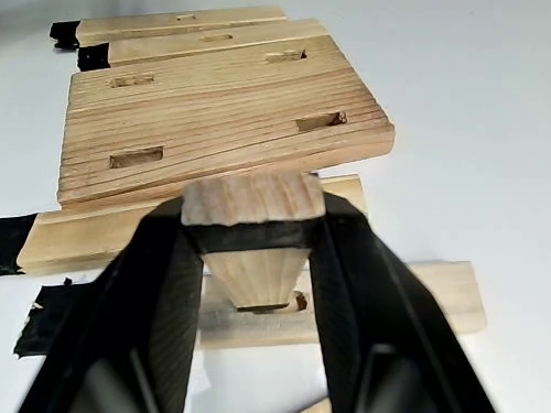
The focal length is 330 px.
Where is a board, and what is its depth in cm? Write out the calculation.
Location: (152, 127)
Endpoints: (63, 144), (372, 96)
Size in the image = √((372 − 63)² + (144 − 96)²) = 313 px
True size ≈ 22.6 cm
Distance from the camera = focal length × true size / size in the image = 330 × 22.6 / 313 = 23.8 cm
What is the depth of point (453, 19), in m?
0.37
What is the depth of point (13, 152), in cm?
25.0
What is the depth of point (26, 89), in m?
0.29
